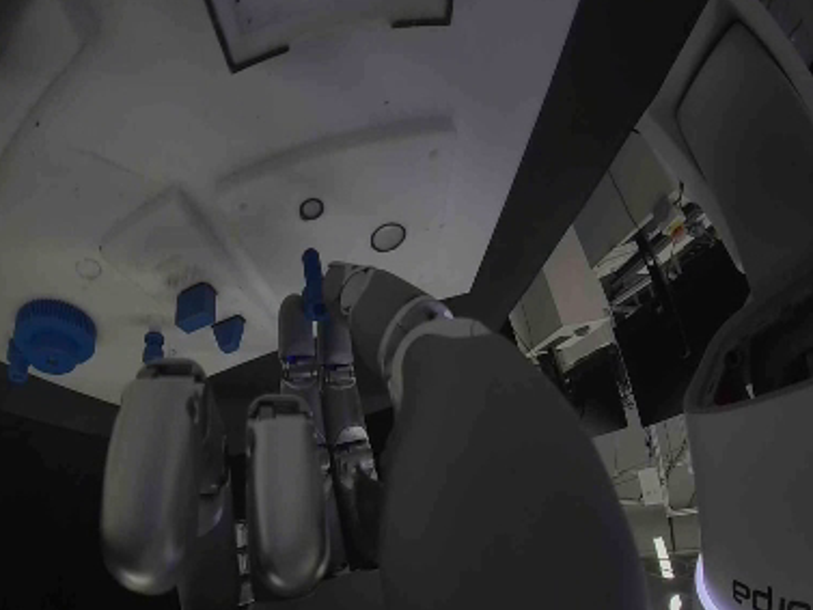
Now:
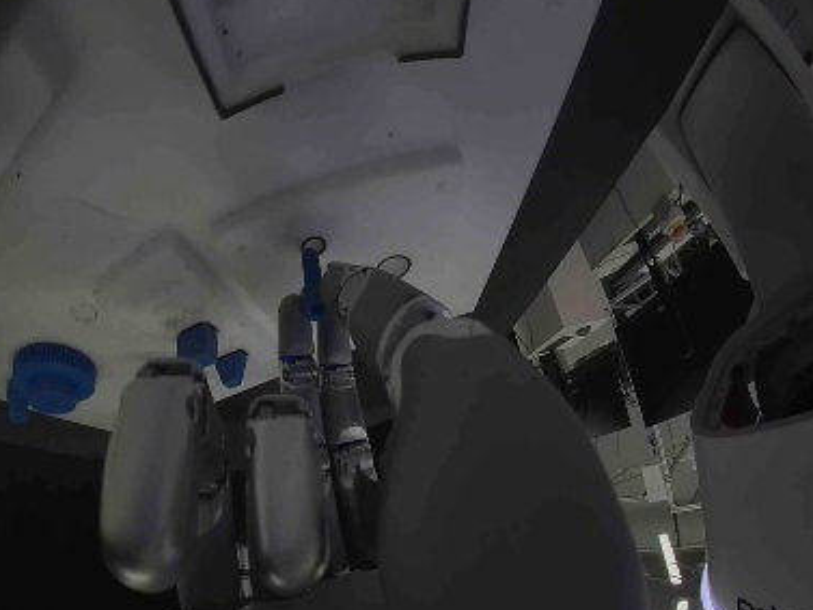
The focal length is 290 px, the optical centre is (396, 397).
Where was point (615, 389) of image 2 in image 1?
[613, 391]
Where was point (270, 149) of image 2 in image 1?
[274, 111]
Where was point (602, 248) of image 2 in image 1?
[602, 247]
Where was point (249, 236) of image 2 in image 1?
[250, 194]
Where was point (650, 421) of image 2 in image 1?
[647, 422]
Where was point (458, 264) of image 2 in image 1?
[452, 239]
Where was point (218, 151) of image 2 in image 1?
[226, 111]
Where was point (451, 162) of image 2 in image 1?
[444, 131]
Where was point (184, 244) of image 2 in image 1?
[189, 201]
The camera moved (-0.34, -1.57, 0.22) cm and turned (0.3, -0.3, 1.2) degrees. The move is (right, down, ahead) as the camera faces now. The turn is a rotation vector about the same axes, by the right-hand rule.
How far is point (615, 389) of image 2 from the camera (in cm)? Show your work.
Match in image 1: (613, 391)
Lens distortion: too large to triangulate
Estimated depth ~ 126.4 cm
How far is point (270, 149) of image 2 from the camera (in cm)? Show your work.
Match in image 1: (274, 111)
Lens distortion: too large to triangulate
Estimated depth ~ 8.3 cm
